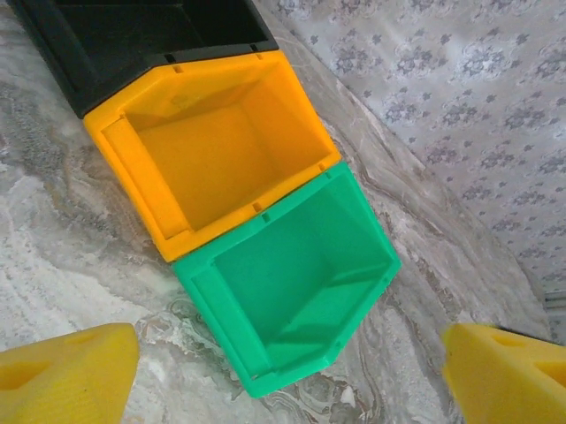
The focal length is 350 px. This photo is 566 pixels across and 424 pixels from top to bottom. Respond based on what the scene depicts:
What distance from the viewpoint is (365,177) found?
1.612ft

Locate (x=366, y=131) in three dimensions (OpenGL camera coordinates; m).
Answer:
(0.121, 0.124, -0.530)

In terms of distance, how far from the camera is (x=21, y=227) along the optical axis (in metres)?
0.227

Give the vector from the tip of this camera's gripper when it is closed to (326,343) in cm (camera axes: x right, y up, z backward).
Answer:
(2.9, -6.5, -17.1)

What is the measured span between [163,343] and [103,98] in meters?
0.182

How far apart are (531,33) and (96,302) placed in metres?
0.538

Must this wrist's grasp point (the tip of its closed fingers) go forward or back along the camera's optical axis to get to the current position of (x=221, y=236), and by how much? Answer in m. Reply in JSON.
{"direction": "forward", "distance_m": 0.154}

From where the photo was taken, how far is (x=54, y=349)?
7.4 cm

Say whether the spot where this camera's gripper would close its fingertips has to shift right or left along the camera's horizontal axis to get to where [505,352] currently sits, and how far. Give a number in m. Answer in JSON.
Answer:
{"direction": "right", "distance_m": 0.044}

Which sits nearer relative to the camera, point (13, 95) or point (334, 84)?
point (13, 95)

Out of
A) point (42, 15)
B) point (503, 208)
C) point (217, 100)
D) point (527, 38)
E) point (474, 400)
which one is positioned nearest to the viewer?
point (474, 400)

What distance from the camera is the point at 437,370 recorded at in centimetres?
45.7

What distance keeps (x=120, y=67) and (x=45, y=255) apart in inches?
6.91

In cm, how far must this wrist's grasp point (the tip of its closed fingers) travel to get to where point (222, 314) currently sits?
17.2

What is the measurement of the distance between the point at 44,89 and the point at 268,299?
0.251 meters

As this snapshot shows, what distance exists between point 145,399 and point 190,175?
0.182 m

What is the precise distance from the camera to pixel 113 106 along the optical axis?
0.238m

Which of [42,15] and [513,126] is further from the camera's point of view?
[513,126]

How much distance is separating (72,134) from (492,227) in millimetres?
737

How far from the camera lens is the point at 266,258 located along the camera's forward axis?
0.337 m

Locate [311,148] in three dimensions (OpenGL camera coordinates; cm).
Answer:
(2.4, 6.2, -34.0)

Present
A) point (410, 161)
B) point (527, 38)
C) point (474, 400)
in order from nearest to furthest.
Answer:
1. point (474, 400)
2. point (527, 38)
3. point (410, 161)

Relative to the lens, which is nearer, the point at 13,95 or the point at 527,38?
the point at 13,95

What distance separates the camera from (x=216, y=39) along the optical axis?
1.178 ft

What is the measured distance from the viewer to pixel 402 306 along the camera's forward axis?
45.4 centimetres

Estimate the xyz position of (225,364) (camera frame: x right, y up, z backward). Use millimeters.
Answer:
(-50, -125, -284)

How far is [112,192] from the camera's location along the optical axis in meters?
0.270
